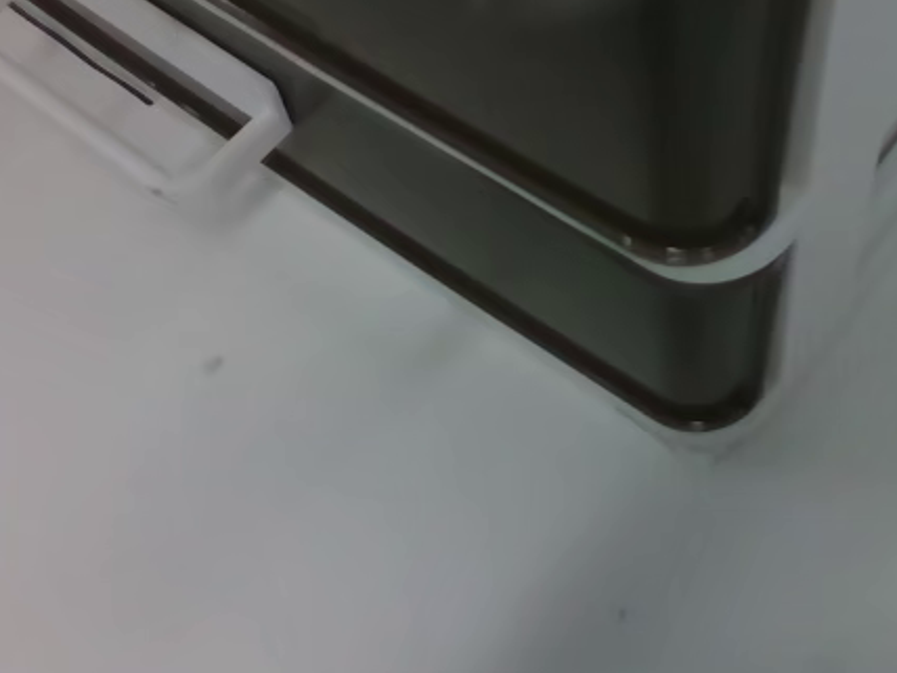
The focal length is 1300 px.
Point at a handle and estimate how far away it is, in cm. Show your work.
Pixel: (216, 72)
Edges: (75, 134), (158, 11)
Size in the image = sqrt((158 - 75)^2 + (134 - 11)^2) = 148 px
Actual size ≈ 3.8 cm
Distance = focal length * actual size / size in the image = 1300 * 3.8 / 148 = 33.4 cm
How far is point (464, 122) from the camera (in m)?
0.239
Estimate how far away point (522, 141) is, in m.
0.226
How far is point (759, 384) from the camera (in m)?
0.293
